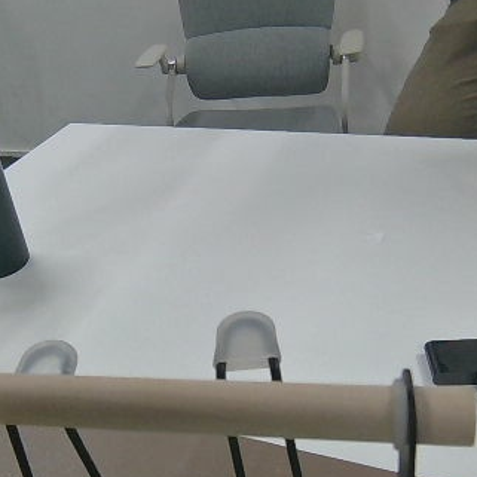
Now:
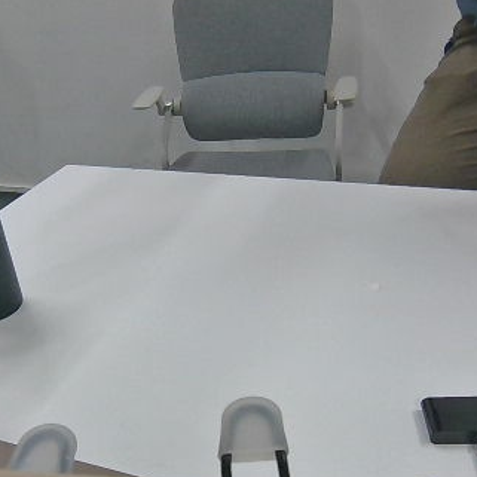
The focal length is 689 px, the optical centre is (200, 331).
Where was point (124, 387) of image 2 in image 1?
[130, 337]
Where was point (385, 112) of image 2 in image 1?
[392, 66]
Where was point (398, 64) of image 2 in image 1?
[406, 16]
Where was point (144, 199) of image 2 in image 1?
[148, 155]
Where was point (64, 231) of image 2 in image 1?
[69, 188]
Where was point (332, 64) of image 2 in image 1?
[337, 18]
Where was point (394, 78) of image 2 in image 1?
[401, 30]
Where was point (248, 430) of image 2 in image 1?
[243, 340]
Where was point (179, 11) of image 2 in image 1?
out of view
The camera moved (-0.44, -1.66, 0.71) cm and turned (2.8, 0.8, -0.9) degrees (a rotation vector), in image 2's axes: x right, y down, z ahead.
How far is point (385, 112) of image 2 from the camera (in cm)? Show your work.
Match in image 1: (392, 66)
Lens distortion: small
Without the rotation = (392, 66) rotated by (-2.8, -0.8, 0.9) degrees = (382, 108)
Shift in y = 108 - 112 = -4 px, too small to triangulate
Depth by eye ~ 211.8 cm
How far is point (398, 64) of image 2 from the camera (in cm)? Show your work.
Match in image 1: (406, 16)
Lens distortion: small
Without the rotation = (406, 16) rotated by (-2.8, -0.8, 0.9) degrees = (396, 60)
Shift in y = 60 - 64 = -4 px, too small to triangulate
Depth by eye ~ 202.7 cm
